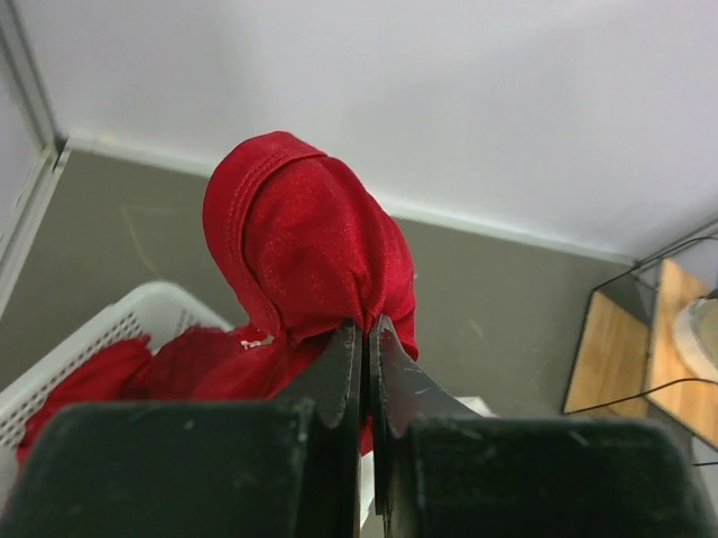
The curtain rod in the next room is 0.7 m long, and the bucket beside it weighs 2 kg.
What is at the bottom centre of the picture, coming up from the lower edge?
Dark gripper jaws
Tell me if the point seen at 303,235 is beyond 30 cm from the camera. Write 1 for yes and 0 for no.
0
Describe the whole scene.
A dark gripper is pinching a piece of red fabric and holding it up, with more red fabric lying in a white basket at the lower left. Behind it are a plain grey surface and a white wall. Some light wooden pieces and black cables are at the right edge.
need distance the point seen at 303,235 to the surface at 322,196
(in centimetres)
1.3 cm
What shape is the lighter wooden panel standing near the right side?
Flat and roughly rectangular
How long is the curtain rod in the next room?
0.7 m
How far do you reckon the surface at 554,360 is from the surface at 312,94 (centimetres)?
60.4 cm
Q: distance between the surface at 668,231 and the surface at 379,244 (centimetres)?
102.4 cm
